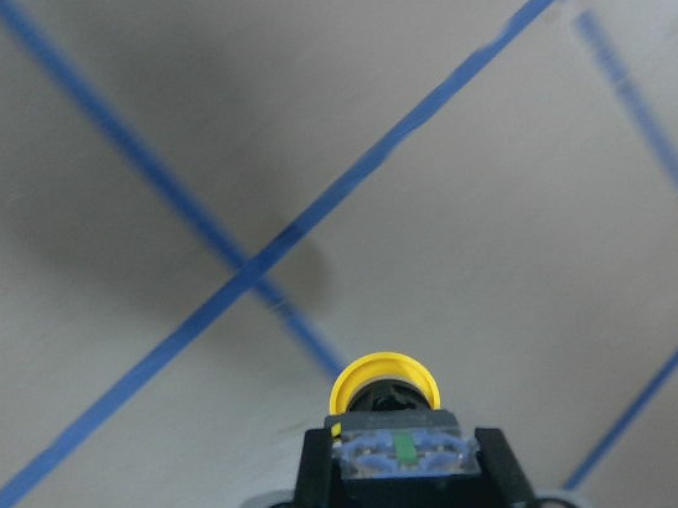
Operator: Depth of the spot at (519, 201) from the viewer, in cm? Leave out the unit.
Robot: 34.2
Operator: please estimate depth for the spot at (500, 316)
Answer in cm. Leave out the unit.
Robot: 34.0
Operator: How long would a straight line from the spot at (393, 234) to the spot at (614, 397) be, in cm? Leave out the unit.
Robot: 18.6
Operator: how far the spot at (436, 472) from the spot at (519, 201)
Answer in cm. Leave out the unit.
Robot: 24.1
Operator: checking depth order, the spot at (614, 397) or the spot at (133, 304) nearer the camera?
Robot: spot at (133, 304)
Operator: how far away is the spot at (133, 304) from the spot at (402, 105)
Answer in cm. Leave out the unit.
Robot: 17.9
